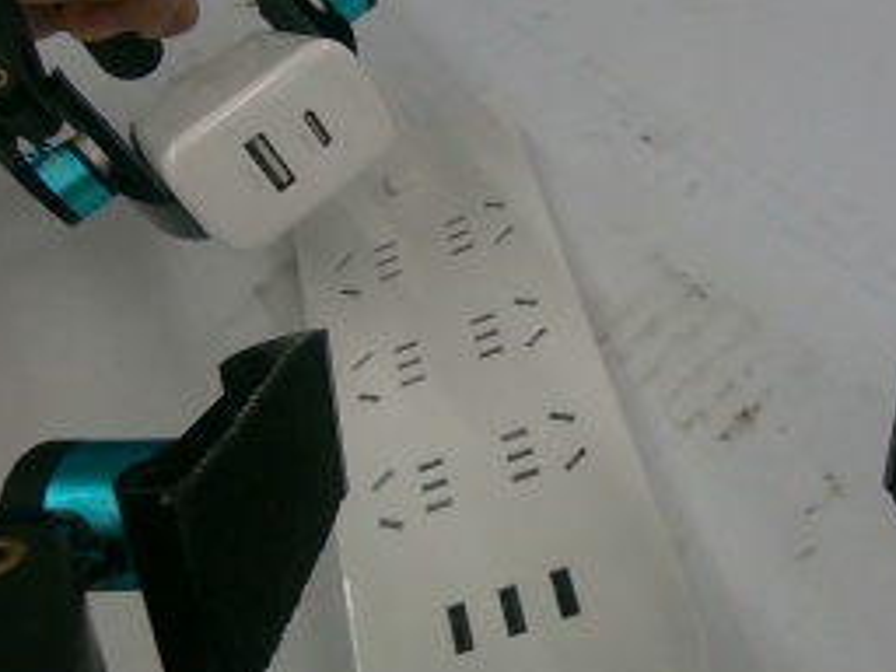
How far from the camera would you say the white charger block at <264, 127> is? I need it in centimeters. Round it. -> It's about 16 cm away.
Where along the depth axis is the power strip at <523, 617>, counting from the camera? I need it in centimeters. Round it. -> Depth: 19 cm.
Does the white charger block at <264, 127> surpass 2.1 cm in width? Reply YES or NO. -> YES
